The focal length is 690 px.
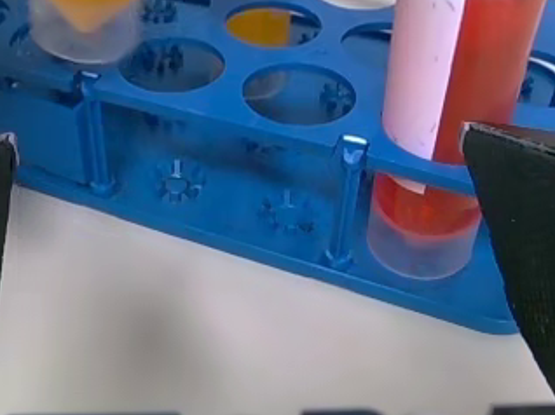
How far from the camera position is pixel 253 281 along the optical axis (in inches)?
7.42

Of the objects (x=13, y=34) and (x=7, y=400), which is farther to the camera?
(x=13, y=34)

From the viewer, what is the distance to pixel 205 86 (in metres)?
0.177

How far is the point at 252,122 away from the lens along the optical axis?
0.166 metres

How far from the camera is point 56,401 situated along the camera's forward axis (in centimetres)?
15.5

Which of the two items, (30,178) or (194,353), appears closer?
(194,353)

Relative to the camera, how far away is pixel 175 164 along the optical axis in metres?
0.193

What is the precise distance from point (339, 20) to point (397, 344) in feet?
0.312

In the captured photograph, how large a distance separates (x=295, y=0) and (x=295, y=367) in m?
0.113

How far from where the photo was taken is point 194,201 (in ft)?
0.639

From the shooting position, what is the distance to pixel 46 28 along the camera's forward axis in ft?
0.542

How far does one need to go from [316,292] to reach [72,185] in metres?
0.078

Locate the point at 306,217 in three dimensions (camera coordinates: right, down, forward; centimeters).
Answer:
(0.7, 0.2, 18.8)

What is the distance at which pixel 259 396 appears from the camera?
0.162 metres

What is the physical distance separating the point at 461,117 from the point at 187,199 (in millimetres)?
80

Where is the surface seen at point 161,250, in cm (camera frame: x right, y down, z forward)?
(-3.3, 1.2, 19.4)

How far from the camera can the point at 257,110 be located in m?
0.183

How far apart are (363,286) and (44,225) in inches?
3.60

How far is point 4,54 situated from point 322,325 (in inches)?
4.45

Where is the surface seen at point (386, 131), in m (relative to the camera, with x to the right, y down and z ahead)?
(0.025, -0.018, 0.165)
